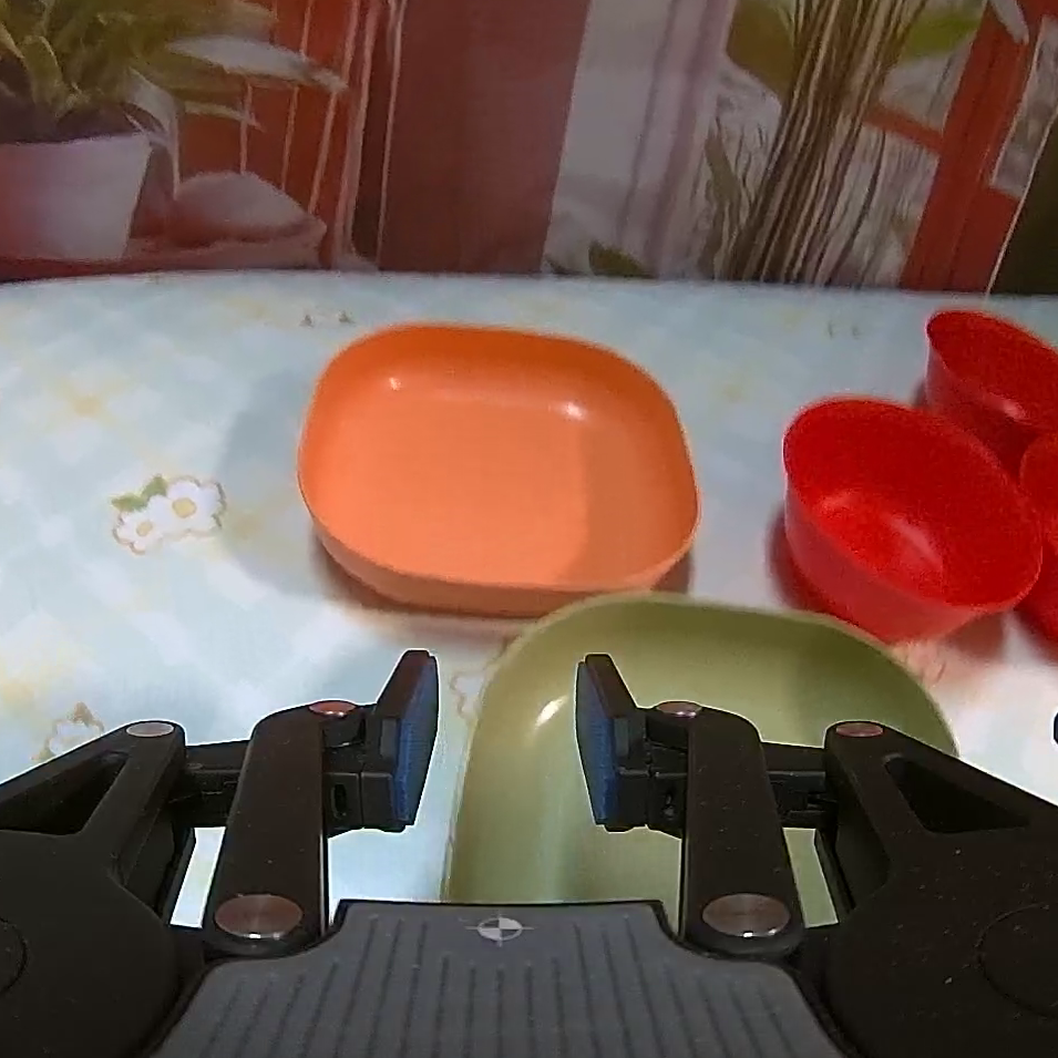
the depth move for the red bowl at 907,529 to reach the green plate at 526,839, relative to the camera, is closer
direction to move the green plate at 526,839 to reach the red bowl at 907,529, left or right: right
Along the image's vertical axis, the orange plate at 471,469 is displaced from the green plate at 526,839 in this direction: up.
the depth move for the green plate at 526,839 to reach the orange plate at 471,469, relative to the camera, is farther
The orange plate at 471,469 is placed, relative to the red bowl at 907,529, to the left in this shot.
Vertical direction of the red bowl at 907,529 from the green plate at 526,839 in the frame: up
